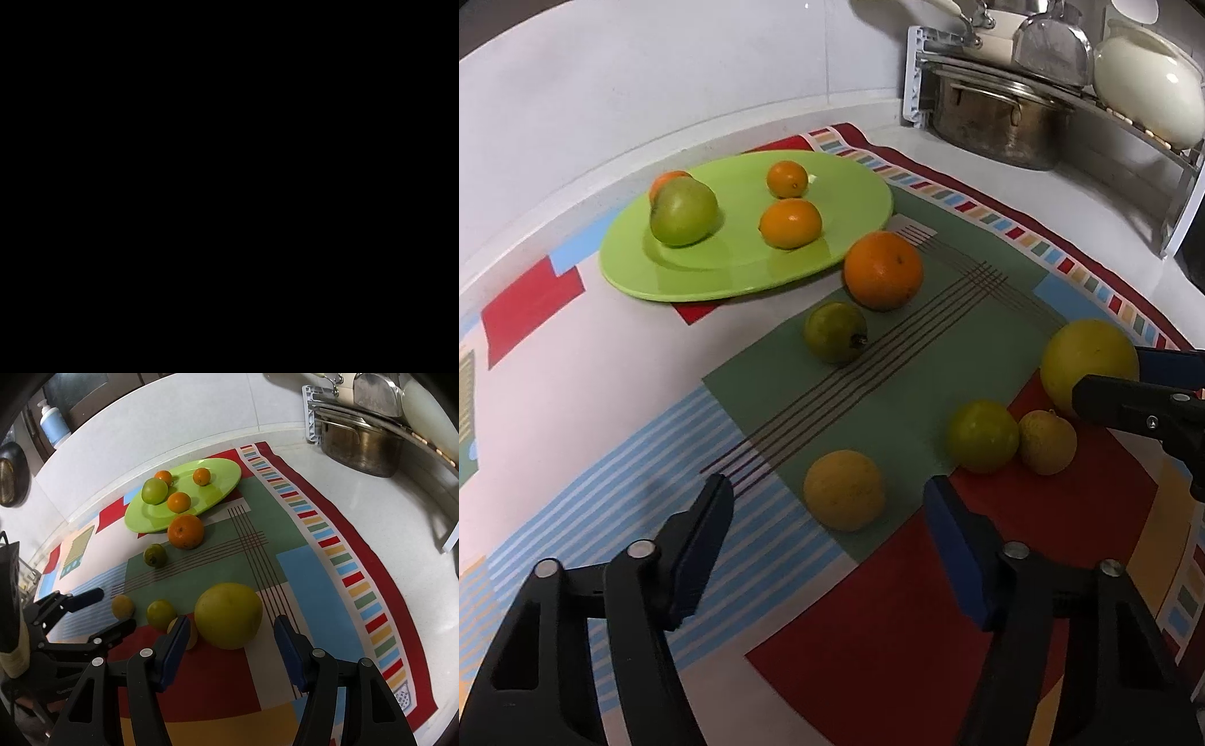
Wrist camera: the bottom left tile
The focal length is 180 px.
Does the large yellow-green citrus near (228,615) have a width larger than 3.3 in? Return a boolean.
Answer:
false
